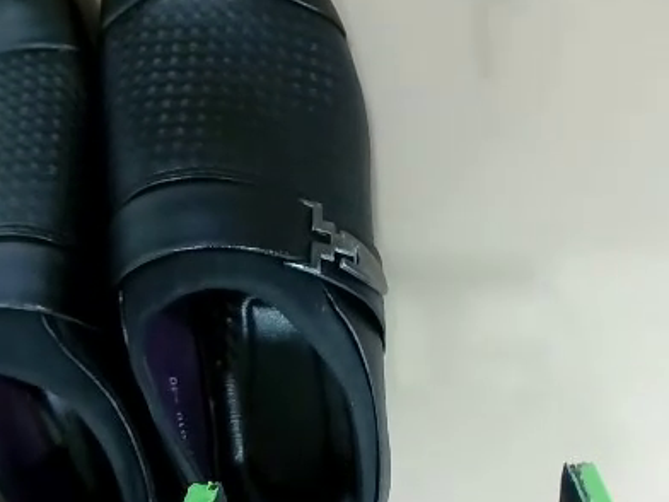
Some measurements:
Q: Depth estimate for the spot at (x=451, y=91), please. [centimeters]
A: The depth is 23.9 cm.
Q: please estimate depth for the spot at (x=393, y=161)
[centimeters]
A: Around 24.4 cm.
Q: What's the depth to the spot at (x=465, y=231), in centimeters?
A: It's 24.9 cm away.
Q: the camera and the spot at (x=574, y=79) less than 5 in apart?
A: No.
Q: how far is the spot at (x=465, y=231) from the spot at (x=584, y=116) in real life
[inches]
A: Close to 2.8 in.
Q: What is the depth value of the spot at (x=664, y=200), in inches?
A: Its depth is about 9.6 in.
